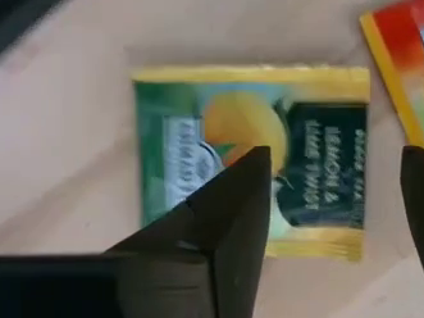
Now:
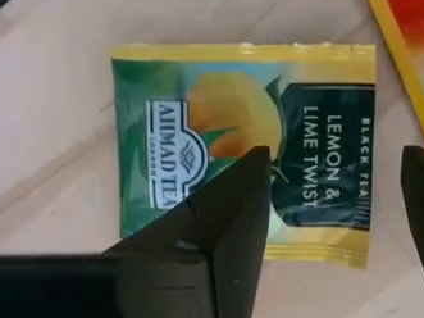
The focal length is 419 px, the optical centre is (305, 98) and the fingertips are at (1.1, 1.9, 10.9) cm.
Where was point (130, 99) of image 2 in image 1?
[149, 116]
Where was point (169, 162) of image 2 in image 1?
[187, 173]
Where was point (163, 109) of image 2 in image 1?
[180, 125]
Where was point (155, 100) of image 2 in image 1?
[172, 117]
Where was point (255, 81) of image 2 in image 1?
[263, 100]
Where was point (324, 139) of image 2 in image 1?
[324, 150]
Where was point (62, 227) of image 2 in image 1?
[89, 231]
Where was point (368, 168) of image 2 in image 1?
[362, 174]
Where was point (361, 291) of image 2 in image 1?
[356, 283]
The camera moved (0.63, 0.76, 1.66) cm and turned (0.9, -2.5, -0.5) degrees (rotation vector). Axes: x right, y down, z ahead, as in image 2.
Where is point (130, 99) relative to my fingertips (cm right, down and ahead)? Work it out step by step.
In image 1: (149, 116)
Lens distortion: small
With the camera's turn undone = (149, 116) rotated by (-0.9, 2.5, 0.5) degrees = (169, 121)
Disparity in x = 169 - 130 = 39 px
Pixels from centre = 169 - 305 = -136 px
Depth = (focal length * move right - pixels from centre * move ahead) / disparity = (419 * 0.63 - (-136) * 1.66) / 39 = (263.97 - (-225.76)) / 39 = 489.73 / 39 = 12.6 cm
Right of the camera = (x - centre x) * depth / focal length = (130 - 305) * 12.6 / 419 = -5.3 cm
Down from the camera = (y - centre y) * depth / focal length = (99 - 98) * 12.6 / 419 = 0.0 cm
From the fingertips = (right, down, depth) - fingertips = (-5.3, 0.0, 12.6) - (1.1, 1.9, 10.9) = (-6.4, -1.9, 1.7) cm
Between the fingers? no
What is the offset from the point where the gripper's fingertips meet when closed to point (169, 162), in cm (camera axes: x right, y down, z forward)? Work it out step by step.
In image 1: (187, 173)
Lens distortion: small
With the camera's turn undone = (187, 173) rotated by (-0.9, 2.5, 0.5) degrees = (206, 178)
Disparity in x = 206 - 169 = 37 px
Pixels from centre = 206 - 305 = -99 px
Depth = (focal length * move right - pixels from centre * move ahead) / disparity = (419 * 0.63 - (-99) * 1.66) / 37 = (263.97 - (-164.34)) / 37 = 428.31 / 37 = 11.6 cm
Right of the camera = (x - centre x) * depth / focal length = (169 - 305) * 11.6 / 419 = -3.8 cm
Down from the camera = (y - centre y) * depth / focal length = (162 - 98) * 11.6 / 419 = 1.8 cm
From the fingertips = (right, down, depth) - fingertips = (-3.8, 1.8, 11.6) - (1.1, 1.9, 10.9) = (-4.9, -0.1, 0.7) cm
Between the fingers? maybe
